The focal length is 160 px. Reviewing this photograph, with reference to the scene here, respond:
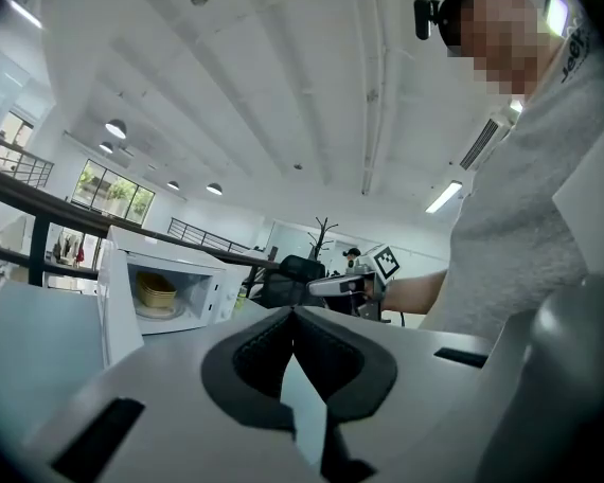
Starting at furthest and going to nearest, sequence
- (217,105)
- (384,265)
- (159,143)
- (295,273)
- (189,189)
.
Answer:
1. (189,189)
2. (159,143)
3. (217,105)
4. (295,273)
5. (384,265)

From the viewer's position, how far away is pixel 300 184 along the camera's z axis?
15.212 ft

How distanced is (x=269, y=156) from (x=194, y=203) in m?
3.644

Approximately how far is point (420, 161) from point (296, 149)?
261.1 cm

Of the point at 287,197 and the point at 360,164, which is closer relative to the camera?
the point at 360,164

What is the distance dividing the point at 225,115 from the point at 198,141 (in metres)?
1.356

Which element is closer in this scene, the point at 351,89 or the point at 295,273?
the point at 295,273

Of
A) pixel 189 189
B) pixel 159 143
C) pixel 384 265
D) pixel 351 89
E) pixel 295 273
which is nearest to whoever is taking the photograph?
pixel 384 265

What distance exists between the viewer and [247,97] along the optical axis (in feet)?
7.035

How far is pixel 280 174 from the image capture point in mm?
4373

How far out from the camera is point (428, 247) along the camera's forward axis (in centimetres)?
348.4

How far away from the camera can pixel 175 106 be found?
204.3 cm

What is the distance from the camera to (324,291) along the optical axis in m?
0.298

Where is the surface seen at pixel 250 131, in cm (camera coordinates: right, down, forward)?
(-106.1, -232.1, 283.3)

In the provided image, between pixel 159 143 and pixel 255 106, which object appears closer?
pixel 255 106

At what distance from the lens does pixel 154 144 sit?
3240mm

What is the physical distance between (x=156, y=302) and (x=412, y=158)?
3.732 m

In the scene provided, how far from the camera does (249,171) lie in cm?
456.3

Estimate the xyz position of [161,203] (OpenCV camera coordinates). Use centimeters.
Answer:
(-515.5, -131.3, 454.9)

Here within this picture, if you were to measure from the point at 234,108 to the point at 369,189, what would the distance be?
3459mm

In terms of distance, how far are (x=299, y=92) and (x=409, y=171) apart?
101.48 inches

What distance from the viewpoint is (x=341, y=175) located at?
385.0 cm

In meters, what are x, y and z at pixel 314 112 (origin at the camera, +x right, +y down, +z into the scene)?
(0.252, -2.225, 2.292)
